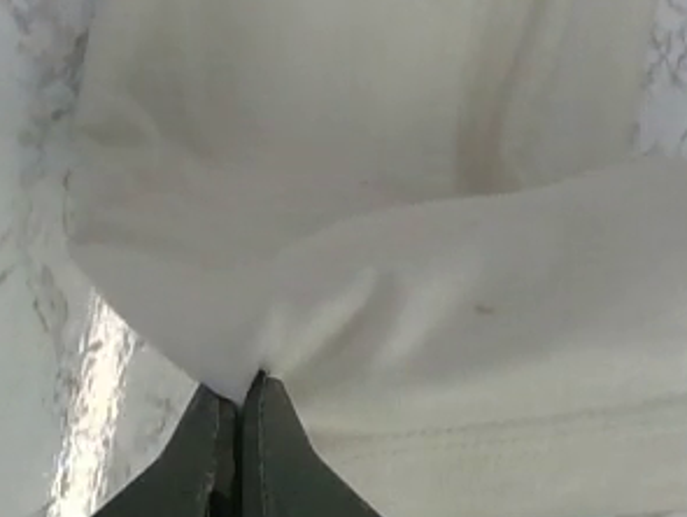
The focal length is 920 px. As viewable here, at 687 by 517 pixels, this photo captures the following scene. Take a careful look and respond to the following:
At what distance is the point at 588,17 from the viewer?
38.4 centimetres

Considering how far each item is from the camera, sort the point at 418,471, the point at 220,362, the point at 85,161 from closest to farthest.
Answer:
1. the point at 220,362
2. the point at 418,471
3. the point at 85,161

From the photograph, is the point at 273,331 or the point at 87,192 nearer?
the point at 273,331

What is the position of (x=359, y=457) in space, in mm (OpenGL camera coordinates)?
(3, -37, -172)

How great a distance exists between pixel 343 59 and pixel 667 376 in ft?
0.58

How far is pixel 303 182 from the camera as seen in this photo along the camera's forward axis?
33.1 centimetres

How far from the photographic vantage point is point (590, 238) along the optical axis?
0.632 ft

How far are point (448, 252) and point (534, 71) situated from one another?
225 mm

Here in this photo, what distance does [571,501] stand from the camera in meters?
0.21

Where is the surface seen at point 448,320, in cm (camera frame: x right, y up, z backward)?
(1.9, -1.1, -17.1)

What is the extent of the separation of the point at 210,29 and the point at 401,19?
0.246 ft

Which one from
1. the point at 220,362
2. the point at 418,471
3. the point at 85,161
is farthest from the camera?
the point at 85,161

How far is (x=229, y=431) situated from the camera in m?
0.12

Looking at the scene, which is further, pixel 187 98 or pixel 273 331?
pixel 187 98

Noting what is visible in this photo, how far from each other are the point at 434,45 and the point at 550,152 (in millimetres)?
69

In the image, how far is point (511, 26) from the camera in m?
0.37

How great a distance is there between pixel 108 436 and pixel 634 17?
0.894ft

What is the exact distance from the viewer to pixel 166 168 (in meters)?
0.31

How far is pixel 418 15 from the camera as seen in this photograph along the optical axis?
0.35 metres

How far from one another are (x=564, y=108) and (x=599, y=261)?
207 mm

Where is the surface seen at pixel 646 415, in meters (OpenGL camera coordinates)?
(0.067, -0.035, -0.209)

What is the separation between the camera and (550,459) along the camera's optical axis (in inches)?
7.92

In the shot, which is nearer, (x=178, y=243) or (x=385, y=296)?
(x=385, y=296)
